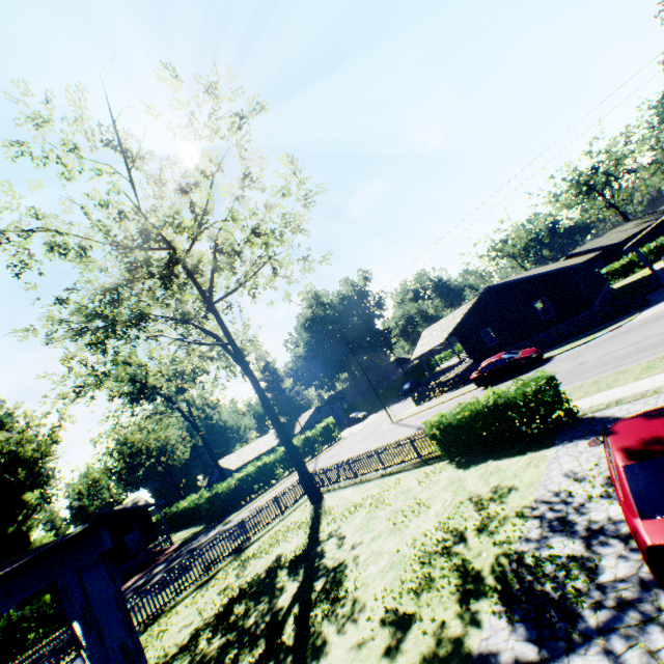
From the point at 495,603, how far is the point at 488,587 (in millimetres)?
396

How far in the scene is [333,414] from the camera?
6006 cm

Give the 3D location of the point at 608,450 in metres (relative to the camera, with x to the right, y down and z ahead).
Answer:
(4.74, 2.04, 5.70)

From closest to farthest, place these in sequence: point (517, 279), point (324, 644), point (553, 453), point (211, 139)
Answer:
point (324, 644) → point (553, 453) → point (211, 139) → point (517, 279)

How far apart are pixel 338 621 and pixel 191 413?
47.2m

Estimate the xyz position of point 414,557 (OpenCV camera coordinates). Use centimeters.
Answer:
(211, 578, 851)

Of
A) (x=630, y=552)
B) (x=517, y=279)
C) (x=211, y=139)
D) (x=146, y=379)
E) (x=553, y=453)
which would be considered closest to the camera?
(x=630, y=552)

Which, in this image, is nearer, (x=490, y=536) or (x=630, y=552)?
(x=630, y=552)

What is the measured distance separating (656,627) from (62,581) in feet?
59.6

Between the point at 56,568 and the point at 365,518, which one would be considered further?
the point at 365,518

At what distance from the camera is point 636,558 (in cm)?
517

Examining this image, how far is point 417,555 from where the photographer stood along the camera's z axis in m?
8.52

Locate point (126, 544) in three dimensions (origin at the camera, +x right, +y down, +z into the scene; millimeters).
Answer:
(-22952, 23645, 37000)

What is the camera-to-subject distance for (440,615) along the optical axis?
6.22 m

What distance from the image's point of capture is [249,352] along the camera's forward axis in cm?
2483

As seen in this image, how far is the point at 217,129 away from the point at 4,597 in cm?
1975

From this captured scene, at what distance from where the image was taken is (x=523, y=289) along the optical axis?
2778 cm

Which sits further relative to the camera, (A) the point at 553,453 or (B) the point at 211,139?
(B) the point at 211,139

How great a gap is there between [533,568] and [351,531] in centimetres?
768

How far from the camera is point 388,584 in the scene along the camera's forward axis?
26.3 ft

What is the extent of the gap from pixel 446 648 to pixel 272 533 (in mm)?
14634

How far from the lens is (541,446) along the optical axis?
10.6 m

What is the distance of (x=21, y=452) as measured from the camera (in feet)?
151
